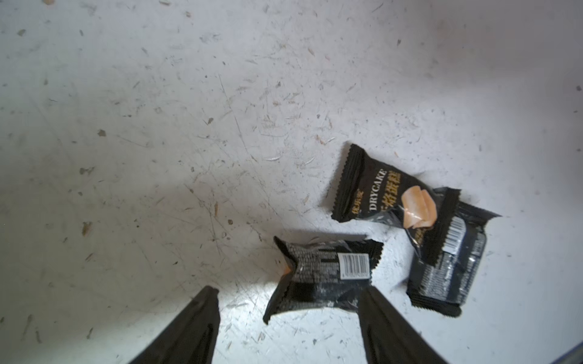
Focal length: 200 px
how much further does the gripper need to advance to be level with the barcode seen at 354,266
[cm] 3.5 centimeters
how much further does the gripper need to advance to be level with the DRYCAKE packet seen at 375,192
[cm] 5.6 centimeters
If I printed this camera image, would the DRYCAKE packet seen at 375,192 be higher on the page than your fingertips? yes
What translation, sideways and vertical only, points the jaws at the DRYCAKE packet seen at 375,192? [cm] right 5.7 centimeters / up 2.0 centimeters
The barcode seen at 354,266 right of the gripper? yes
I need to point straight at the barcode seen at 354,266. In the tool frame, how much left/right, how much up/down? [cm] right 4.3 centimeters / down 2.1 centimeters
